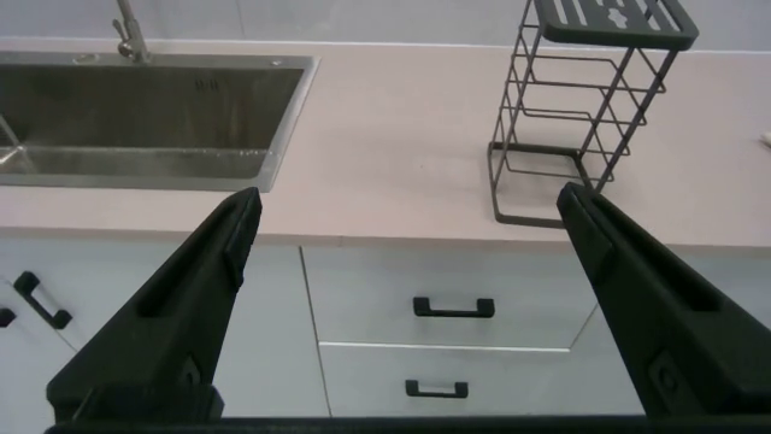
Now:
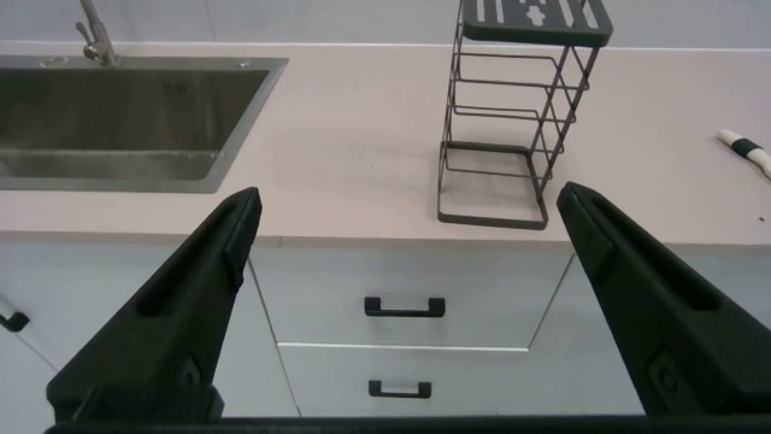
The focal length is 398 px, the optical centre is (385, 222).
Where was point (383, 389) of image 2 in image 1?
[420, 389]
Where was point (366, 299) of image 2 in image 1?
[415, 299]
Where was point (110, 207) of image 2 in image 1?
[165, 205]
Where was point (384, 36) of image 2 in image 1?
[415, 36]
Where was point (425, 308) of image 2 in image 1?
[474, 308]
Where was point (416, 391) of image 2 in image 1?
[453, 391]
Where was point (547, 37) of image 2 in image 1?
[632, 40]
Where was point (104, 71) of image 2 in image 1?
[137, 68]
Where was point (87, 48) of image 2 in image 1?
[122, 45]
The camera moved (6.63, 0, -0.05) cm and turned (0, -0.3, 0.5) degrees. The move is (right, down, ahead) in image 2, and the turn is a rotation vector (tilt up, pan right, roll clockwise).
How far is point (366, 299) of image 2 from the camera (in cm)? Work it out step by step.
Same point in image 1: (415, 299)
Lens distortion: small
Without the rotation = (415, 299) rotated by (0, 0.3, -0.5) degrees = (418, 299)
Disparity in x = 418 - 366 = 52 px
Pixels from centre = 418 - 385 = 33 px
Depth = (focal length × move right - pixels from centre × move ahead) / disparity = (398 × 6.63 - 33 × (-0.05)) / 52 = (2638.74 - (-1.65)) / 52 = 2640.39 / 52 = 50.8 cm
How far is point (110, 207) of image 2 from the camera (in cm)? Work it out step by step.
Same point in image 1: (165, 205)
Lens distortion: small
Without the rotation = (165, 205) rotated by (0, 0.3, -0.5) degrees = (168, 207)
Disparity in x = 168 - 110 = 58 px
Pixels from centre = 168 - 385 = -217 px
Depth = (focal length × move right - pixels from centre × move ahead) / disparity = (398 × 6.63 - (-217) × (-0.05)) / 58 = (2638.74 - 10.85) / 58 = 2627.89 / 58 = 45.3 cm
